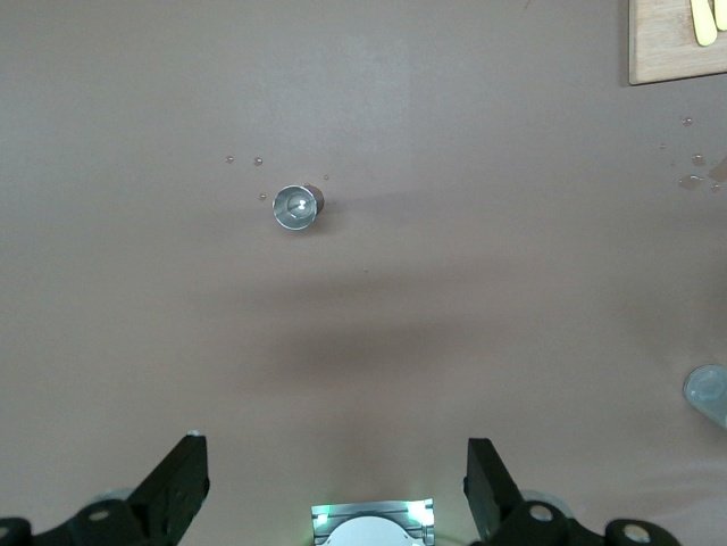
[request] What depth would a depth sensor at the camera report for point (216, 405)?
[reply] around 658 mm
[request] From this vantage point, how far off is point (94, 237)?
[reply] around 598 mm
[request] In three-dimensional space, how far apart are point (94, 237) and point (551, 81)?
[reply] around 640 mm
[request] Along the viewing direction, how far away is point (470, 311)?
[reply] around 627 mm
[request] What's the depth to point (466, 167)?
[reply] around 581 mm
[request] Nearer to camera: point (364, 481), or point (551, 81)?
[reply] point (551, 81)
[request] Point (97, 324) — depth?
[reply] around 627 mm
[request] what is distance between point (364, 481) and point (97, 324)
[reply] around 464 mm
